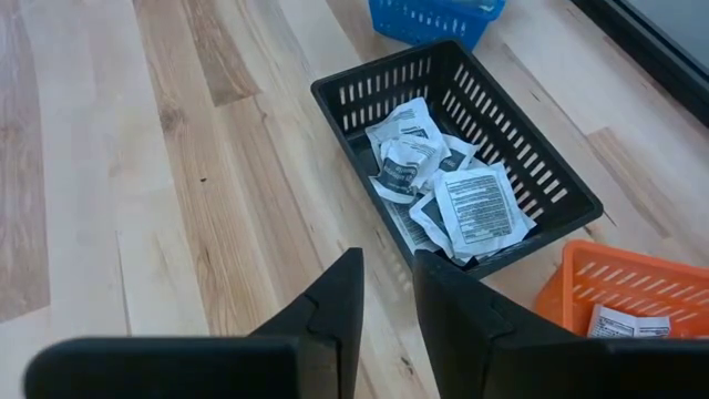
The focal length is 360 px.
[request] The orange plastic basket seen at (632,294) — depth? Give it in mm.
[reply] Roughly 194 millimetres.
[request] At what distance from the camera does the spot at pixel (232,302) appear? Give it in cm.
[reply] About 22.0 centimetres.
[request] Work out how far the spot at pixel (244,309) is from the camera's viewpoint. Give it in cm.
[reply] The spot at pixel (244,309) sits about 21.8 centimetres away.
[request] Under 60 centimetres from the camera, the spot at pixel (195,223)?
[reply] Yep.
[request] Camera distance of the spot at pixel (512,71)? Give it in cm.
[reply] 31.0 centimetres.
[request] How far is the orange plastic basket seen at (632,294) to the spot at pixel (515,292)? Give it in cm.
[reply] Around 5.9 centimetres, point to point.
